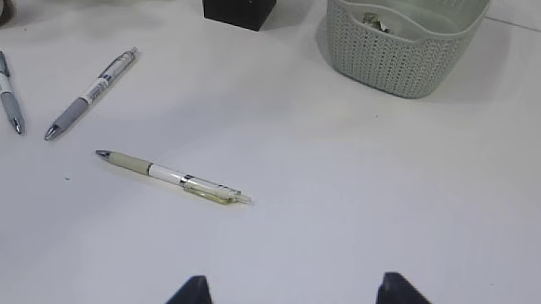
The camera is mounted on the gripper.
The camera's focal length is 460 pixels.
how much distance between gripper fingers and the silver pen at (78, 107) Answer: 40.2 cm
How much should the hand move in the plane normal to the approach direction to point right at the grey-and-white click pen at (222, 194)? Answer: 5.7 cm to the left, 9.4 cm down
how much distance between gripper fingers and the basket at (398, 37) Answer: 36.7 cm
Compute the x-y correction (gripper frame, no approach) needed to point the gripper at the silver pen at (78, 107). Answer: 20.1 cm to the left, 3.7 cm down
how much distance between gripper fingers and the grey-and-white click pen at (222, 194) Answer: 28.5 cm
